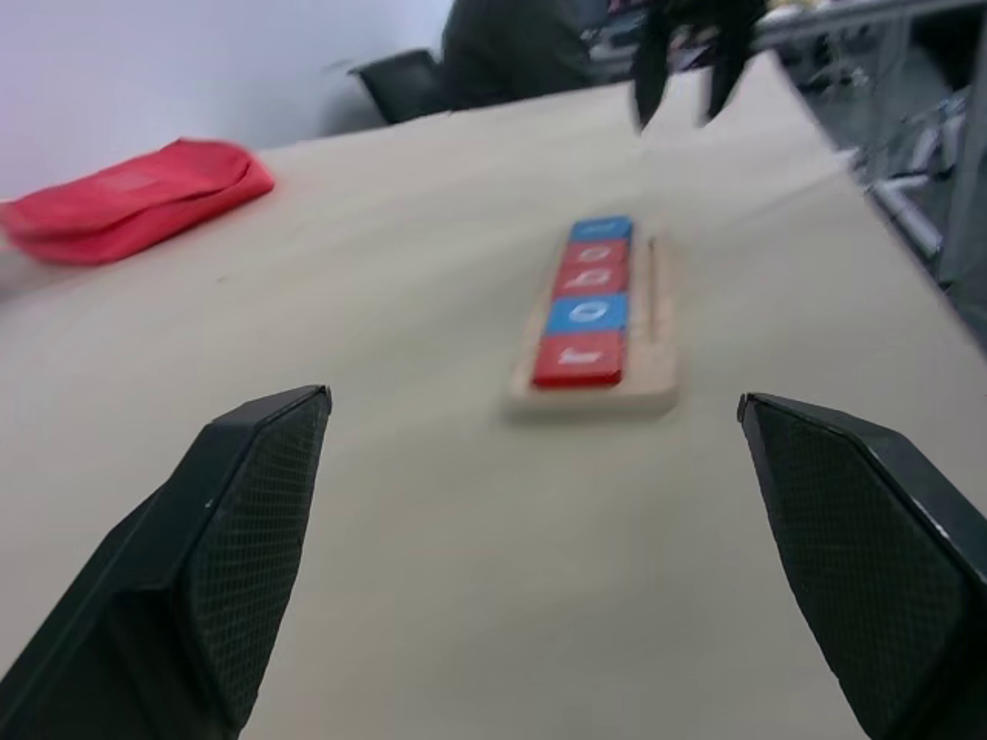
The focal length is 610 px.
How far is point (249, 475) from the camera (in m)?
0.07
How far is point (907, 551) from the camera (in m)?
0.06
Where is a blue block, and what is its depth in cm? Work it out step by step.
Position in the image: (588, 312)
Edge pixels: (550, 315), (627, 311)
Span in pixels = sqrt((627 - 550)^2 + (315 - 311)^2) = 77 px
True span: about 3.2 cm
Depth = focal length * true span / span in pixels = 610 * 3.2 / 77 = 25.4 cm
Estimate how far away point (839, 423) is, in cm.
7.9
